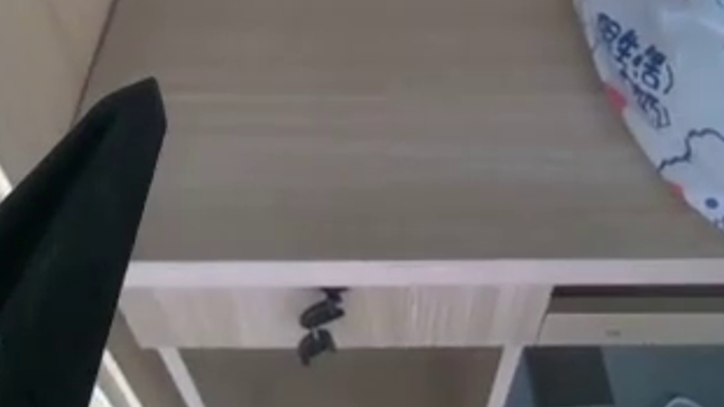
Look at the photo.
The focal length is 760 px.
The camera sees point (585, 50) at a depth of 52.9 cm.
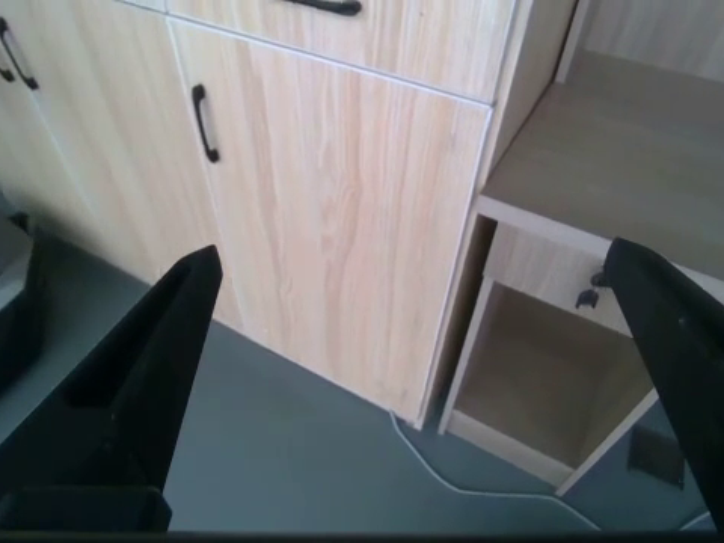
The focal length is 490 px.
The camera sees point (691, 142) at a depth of 65.3 cm.
